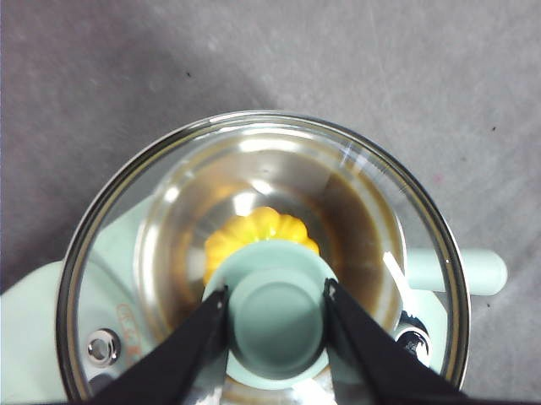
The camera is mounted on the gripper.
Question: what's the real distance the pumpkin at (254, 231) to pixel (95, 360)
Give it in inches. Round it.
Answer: 3in

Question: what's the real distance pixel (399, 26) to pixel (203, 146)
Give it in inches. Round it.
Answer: 14in

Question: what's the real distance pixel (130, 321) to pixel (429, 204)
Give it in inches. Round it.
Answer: 5in

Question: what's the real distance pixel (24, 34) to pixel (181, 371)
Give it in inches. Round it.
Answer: 16in

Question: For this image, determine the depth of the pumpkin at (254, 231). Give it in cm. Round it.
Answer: 18cm

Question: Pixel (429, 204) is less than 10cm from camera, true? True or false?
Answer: false

